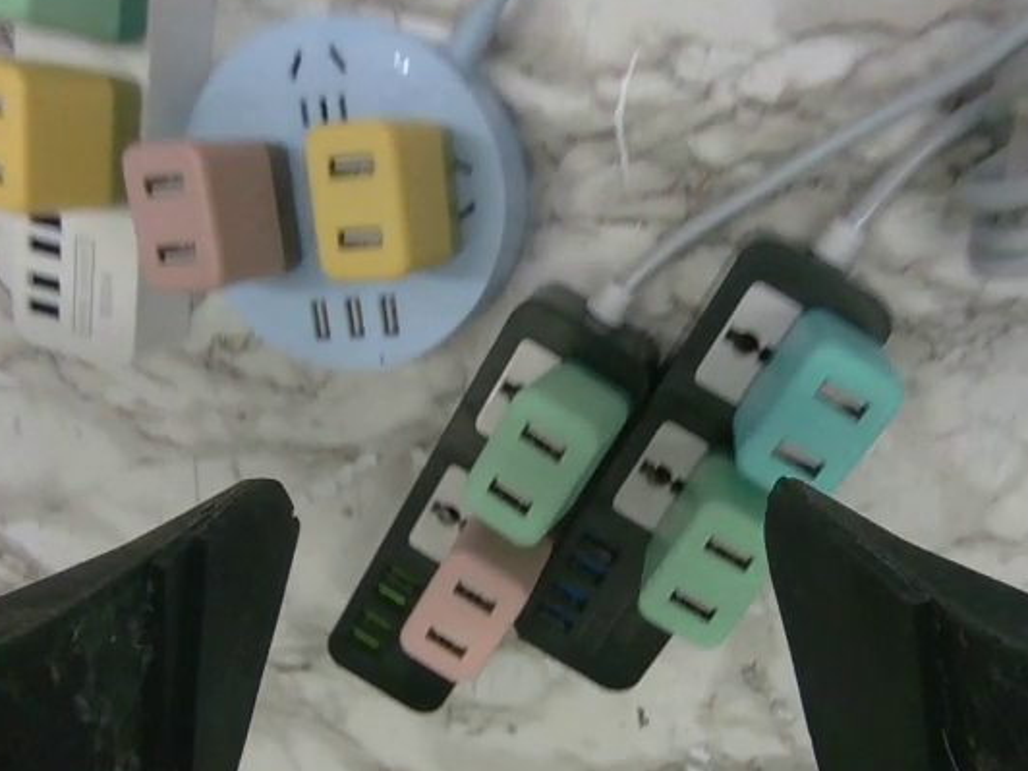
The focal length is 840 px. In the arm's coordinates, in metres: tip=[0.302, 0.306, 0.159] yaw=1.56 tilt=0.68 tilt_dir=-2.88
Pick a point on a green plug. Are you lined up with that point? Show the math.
Green plug: at (557, 431)
Spot straight below the gripper: (594, 402)
Offset right in the picture ~ -0.008 m
Offset up in the picture ~ -0.006 m
Picture right, in the arm's axes = (cos(yaw), sin(yaw)) = (cos(1.56), sin(1.56)) = (0.011, 1.000)
Picture up, in the arm's axes = (-sin(yaw), cos(yaw)) = (-1.000, 0.011)
Move = offset right * picture right + offset up * picture up = -0.008 * (0.011, 1.000) + (-0.006) * (-1.000, 0.011) = (0.006, -0.008) m
Target = tip + move = (0.302, 0.306) + (0.006, -0.008) = (0.308, 0.298) m
Distance to move = sqrt(0.006**2 + (-0.008)**2) = 0.010 m
Lined up (within 0.02 m)? 0.010 < 0.02, so yes
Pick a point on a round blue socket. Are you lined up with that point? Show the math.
Round blue socket: at (329, 70)
Spot straight below the gripper: (594, 402)
Offset right in the picture ~ -0.085 m
Offset up in the picture ~ 0.090 m
Picture right, in the arm's axes = (cos(yaw), sin(yaw)) = (cos(1.56), sin(1.56)) = (0.011, 1.000)
Picture up, in the arm's axes = (-sin(yaw), cos(yaw)) = (-1.000, 0.011)
Move = offset right * picture right + offset up * picture up = -0.085 * (0.011, 1.000) + 0.090 * (-1.000, 0.011) = (-0.091, -0.084) m
Target = tip + move = (0.302, 0.306) + (-0.091, -0.084) = (0.211, 0.222) m
Distance to move = sqrt((-0.091)**2 + (-0.084)**2) = 0.124 m
Lined up (within 0.02 m)? 0.124 >= 0.02, so no
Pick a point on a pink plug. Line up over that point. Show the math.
Pink plug: at (478, 592)
Spot straight below the gripper: (594, 402)
Offset right in the picture ~ -0.031 m
Offset up in the picture ~ -0.054 m
Picture right, in the arm's axes = (cos(yaw), sin(yaw)) = (cos(1.56), sin(1.56)) = (0.011, 1.000)
Picture up, in the arm's axes = (-sin(yaw), cos(yaw)) = (-1.000, 0.011)
Move = offset right * picture right + offset up * picture up = -0.031 * (0.011, 1.000) + (-0.054) * (-1.000, 0.011) = (0.054, -0.032) m
Target = tip + move = (0.302, 0.306) + (0.054, -0.032) = (0.356, 0.274) m
Distance to move = sqrt(0.054**2 + (-0.032)**2) = 0.063 m
Lined up before moving (within 0.02 m)? 0.063 >= 0.02, so no
